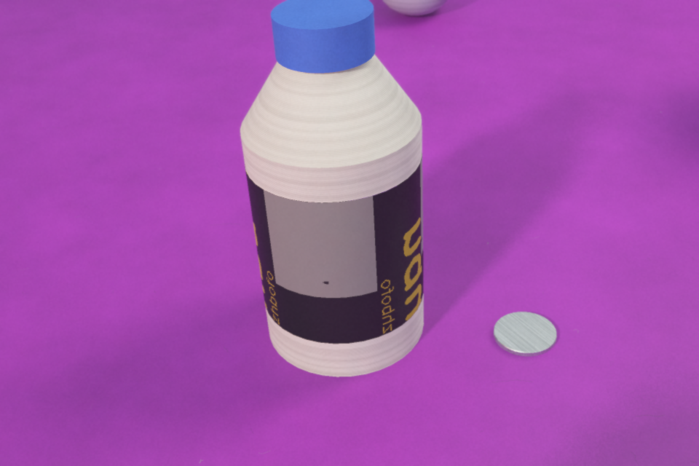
Depth to the bottle located at (336, 194), please. [millimetres] Leave out the unit.
248
Judging by depth only, is the coin located at (525, 333) nearer to the viewer than the spot at (467, 162)? (yes/no)
yes
How far does the camera sit from the spot at (503, 424)? [millimetres] Leave out the unit.
268
Tell me the distance between the coin located at (525, 333) and the spot at (263, 143). [millimetres] Leave out the unit.
118
Camera-wise, the spot at (433, 280) or the spot at (505, 401), which is closer?
spot at (505, 401)
